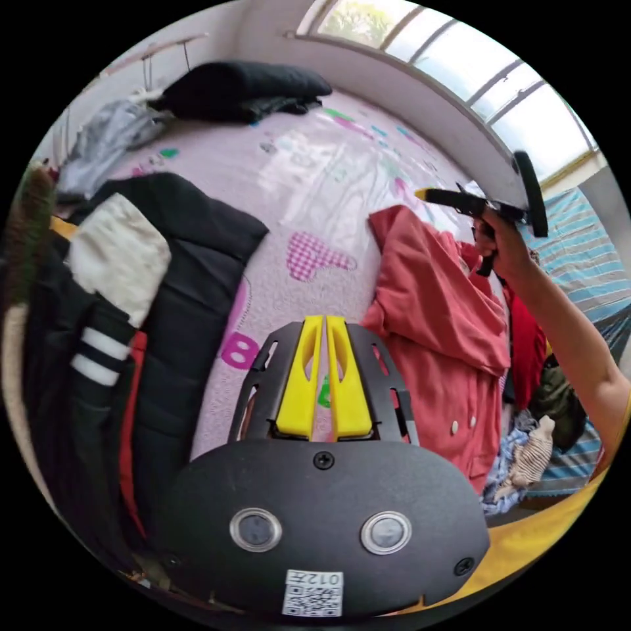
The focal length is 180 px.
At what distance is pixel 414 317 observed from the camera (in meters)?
0.274

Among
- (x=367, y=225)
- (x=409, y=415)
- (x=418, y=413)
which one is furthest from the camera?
(x=367, y=225)

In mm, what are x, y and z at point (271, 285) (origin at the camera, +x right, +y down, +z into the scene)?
(-62, -47, 242)

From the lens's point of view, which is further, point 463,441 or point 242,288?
point 463,441

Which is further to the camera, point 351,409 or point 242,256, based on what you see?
point 242,256

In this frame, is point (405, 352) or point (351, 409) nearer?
point (351, 409)

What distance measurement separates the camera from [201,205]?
18.3 cm

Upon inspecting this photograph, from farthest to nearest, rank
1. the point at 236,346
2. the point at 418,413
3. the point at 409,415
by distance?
the point at 418,413, the point at 236,346, the point at 409,415

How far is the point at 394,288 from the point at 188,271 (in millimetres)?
278

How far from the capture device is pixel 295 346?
0.097 m

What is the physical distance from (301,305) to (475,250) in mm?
537

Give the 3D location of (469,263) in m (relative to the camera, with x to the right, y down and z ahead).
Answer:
(0.453, -0.168, 0.422)

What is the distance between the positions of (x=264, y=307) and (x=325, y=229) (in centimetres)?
16.9

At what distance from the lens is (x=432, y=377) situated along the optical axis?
0.280 m

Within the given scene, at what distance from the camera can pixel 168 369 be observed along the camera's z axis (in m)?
0.151

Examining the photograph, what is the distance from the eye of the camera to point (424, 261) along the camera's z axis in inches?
10.77

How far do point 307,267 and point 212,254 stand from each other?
132 millimetres

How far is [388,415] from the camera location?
0.064 meters

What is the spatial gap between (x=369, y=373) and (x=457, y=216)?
0.833m

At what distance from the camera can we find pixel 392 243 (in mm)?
264

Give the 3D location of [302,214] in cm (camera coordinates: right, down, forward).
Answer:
(-2.5, -18.0, 28.3)

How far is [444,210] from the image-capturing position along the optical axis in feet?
1.646
